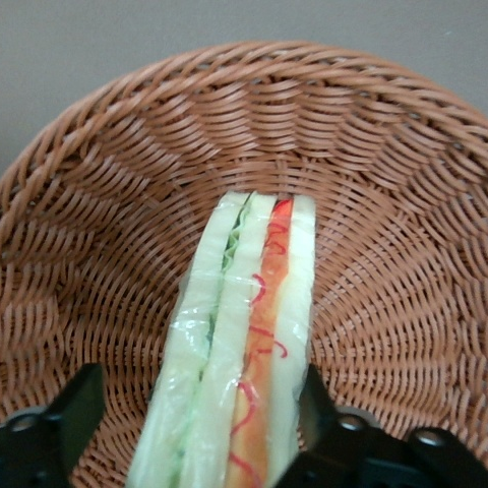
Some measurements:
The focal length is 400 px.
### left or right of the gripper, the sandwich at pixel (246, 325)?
right

